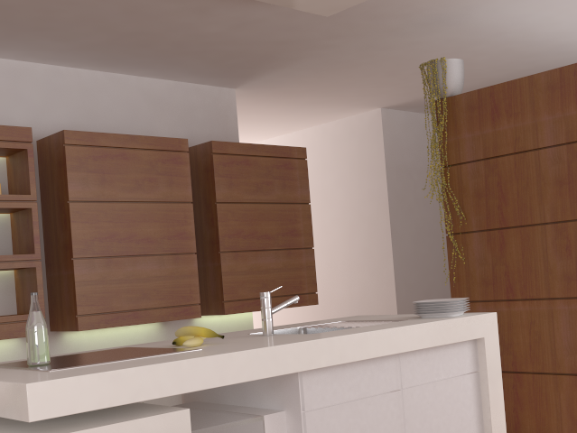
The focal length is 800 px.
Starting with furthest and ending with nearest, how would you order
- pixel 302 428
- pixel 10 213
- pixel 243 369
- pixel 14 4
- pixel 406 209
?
pixel 406 209 → pixel 10 213 → pixel 14 4 → pixel 302 428 → pixel 243 369

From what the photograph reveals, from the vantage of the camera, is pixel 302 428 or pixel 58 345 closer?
pixel 302 428

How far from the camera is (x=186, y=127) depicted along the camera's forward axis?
231 inches

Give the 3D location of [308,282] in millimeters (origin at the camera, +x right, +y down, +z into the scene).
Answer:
(149, 499, 5997)

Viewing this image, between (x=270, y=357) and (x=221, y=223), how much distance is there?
2.97 metres

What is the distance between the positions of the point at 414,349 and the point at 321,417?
530 millimetres

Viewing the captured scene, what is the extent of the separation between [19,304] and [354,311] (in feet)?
12.0

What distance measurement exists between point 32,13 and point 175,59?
122 cm

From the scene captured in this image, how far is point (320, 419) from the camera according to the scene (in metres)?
2.76

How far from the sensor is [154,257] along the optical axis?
511 cm

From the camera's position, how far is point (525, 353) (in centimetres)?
435

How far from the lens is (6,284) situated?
4.74m

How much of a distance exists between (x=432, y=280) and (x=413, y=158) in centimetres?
118

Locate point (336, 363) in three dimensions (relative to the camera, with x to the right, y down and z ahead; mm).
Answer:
(168, 519, 2789)

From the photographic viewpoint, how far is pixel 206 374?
241 cm

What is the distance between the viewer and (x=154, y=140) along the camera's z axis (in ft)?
17.1

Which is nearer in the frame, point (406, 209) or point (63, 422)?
point (63, 422)

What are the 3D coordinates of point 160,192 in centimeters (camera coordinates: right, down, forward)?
(-83, -15, 519)

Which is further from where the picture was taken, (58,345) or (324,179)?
(324,179)

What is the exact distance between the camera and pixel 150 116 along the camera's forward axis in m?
5.65

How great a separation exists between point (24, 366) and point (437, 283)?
565cm

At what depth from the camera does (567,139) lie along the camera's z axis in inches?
165

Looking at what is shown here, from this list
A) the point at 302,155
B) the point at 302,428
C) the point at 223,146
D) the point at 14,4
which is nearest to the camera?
the point at 302,428
